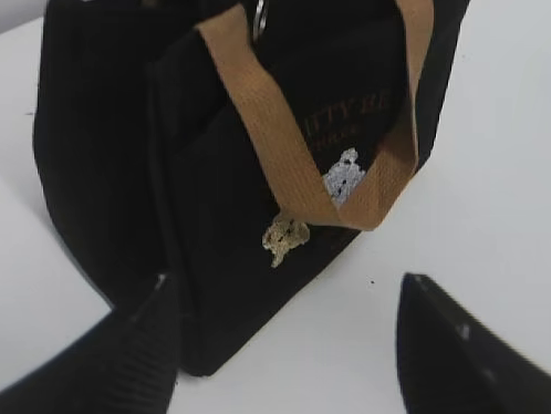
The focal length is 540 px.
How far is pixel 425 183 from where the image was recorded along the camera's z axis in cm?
33.4

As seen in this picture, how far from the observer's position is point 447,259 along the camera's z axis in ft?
0.999

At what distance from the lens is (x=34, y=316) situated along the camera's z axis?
26.5 centimetres

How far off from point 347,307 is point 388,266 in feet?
0.117

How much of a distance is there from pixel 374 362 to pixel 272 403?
0.174 feet

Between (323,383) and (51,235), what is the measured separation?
15.8 cm

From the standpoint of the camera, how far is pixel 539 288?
0.303 m

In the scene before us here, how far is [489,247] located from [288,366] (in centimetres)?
13.9

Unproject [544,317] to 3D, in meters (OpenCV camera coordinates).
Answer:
(0.143, 0.058, 0.293)

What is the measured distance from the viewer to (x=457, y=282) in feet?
0.977

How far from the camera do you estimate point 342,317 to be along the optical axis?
275 mm

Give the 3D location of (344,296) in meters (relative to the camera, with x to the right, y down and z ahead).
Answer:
(0.035, 0.045, 0.282)

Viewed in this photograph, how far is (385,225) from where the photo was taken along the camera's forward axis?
0.311 m

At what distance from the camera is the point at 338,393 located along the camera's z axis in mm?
254

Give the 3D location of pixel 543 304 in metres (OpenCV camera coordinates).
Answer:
(0.144, 0.052, 0.297)

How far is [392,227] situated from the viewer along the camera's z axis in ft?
1.020
